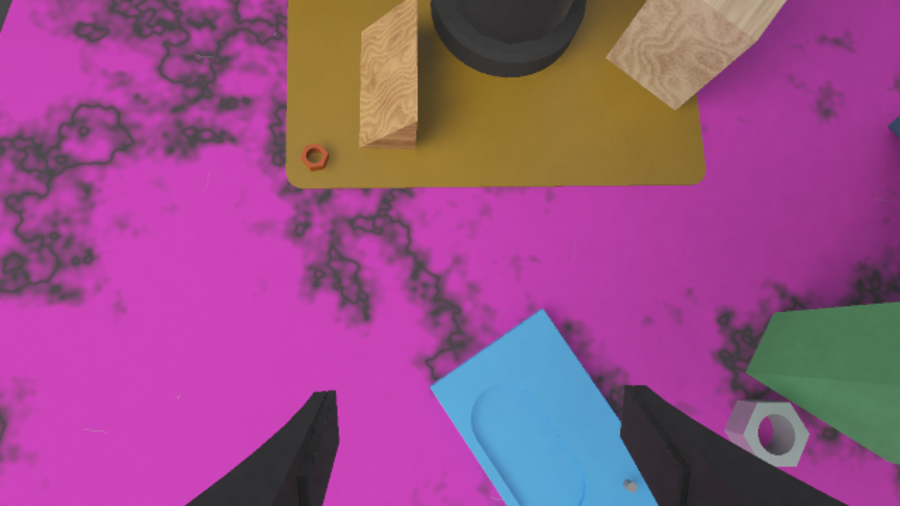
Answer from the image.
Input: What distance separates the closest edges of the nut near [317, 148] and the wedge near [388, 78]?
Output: Around 1.7 centimeters.
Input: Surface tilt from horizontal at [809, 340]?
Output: Around 90°.
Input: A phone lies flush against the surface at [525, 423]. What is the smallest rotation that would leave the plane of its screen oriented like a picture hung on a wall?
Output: Around 90°.
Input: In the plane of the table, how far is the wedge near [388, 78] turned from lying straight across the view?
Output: Around 89°.
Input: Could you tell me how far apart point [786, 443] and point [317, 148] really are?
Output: Around 29.7 centimeters.
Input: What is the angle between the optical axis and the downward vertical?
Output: Around 11°.
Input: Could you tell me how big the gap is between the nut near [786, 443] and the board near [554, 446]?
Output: Around 4.7 centimeters.
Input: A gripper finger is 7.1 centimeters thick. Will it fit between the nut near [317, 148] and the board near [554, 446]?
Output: Yes.
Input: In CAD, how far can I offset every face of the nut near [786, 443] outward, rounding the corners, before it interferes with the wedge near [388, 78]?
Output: Around 22.9 centimeters.
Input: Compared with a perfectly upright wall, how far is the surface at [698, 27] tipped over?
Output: Around 0°.
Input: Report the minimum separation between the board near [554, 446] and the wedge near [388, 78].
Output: Around 11.4 centimeters.
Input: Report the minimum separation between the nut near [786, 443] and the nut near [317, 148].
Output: Around 26.3 centimeters.
